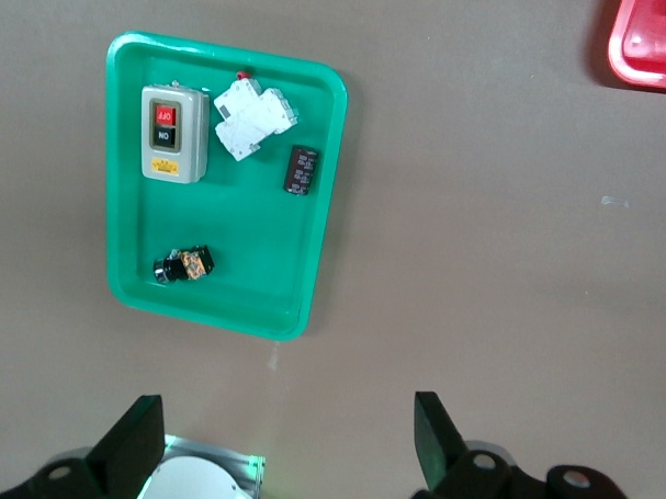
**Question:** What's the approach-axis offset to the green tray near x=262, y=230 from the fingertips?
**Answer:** 0.364 meters

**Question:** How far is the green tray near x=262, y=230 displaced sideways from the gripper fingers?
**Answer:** 0.059 meters left

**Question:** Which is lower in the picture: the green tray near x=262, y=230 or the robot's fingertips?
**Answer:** the robot's fingertips

